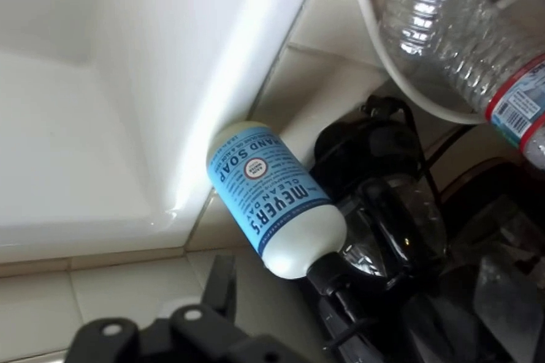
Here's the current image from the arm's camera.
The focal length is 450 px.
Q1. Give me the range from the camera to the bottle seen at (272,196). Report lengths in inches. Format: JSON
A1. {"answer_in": 12.3}

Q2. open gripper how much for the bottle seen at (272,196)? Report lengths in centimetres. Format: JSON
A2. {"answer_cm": 6.4}

